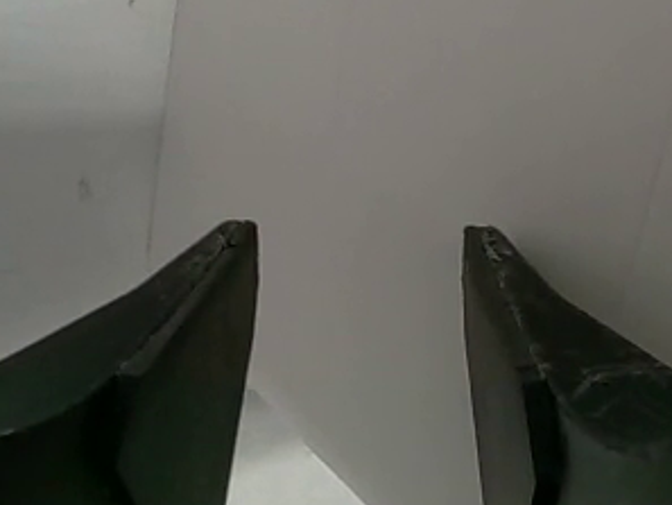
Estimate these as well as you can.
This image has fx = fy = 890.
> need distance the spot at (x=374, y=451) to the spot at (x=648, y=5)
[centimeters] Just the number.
10.6
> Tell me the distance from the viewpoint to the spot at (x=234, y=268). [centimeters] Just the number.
12.9
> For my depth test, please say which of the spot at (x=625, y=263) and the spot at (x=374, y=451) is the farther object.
spot at (x=374, y=451)
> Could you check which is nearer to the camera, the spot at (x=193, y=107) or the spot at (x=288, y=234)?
spot at (x=288, y=234)
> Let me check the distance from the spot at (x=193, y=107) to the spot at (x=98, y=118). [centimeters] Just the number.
2.6
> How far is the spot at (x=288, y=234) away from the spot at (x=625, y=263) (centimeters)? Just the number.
9.0
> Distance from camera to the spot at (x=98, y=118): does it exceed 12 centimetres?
Yes.
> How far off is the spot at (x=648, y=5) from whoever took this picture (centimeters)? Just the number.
12.0
